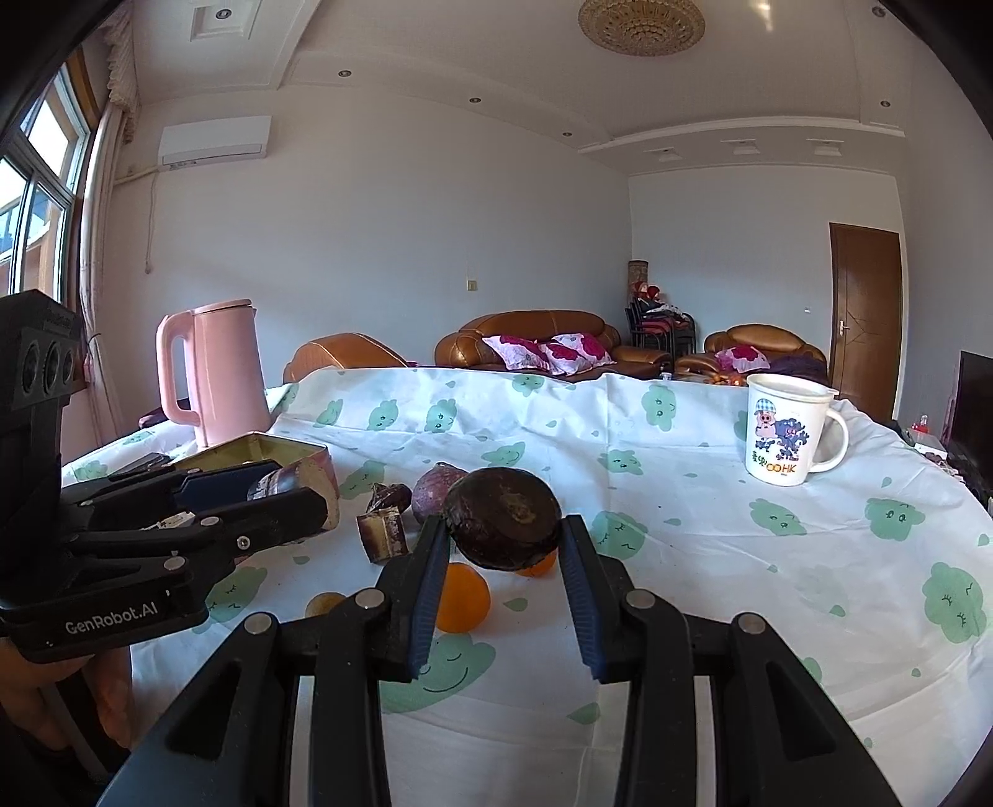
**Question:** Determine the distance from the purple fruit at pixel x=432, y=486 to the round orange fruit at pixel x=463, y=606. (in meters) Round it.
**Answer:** ~0.10 meters.

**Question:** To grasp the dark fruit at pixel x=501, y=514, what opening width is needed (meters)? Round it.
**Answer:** ~0.04 meters.

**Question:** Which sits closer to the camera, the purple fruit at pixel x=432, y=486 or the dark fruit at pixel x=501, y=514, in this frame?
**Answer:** The dark fruit.

